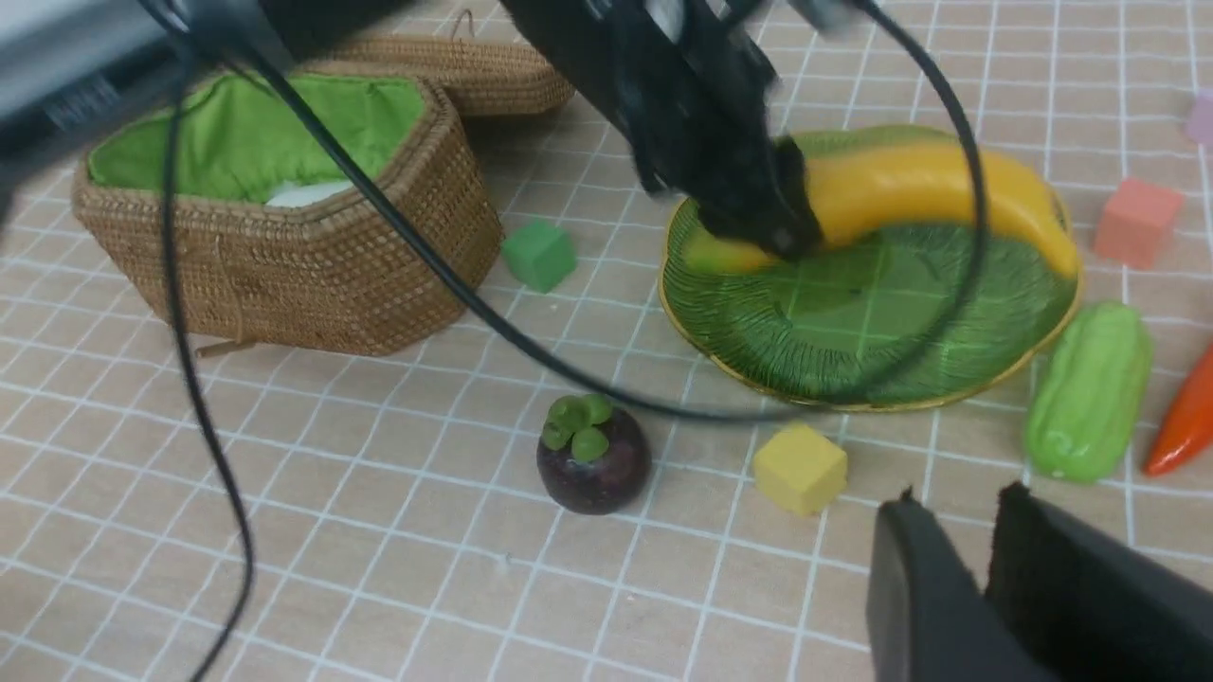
Camera's view: is rightward or leftward the way to push the yellow cube seen at (798,460) so it ends up touching the mangosteen seen at (595,457)?
leftward
If the image were flipped horizontally, which would be further left, the mangosteen seen at (595,457) or the yellow cube seen at (798,460)?
the yellow cube
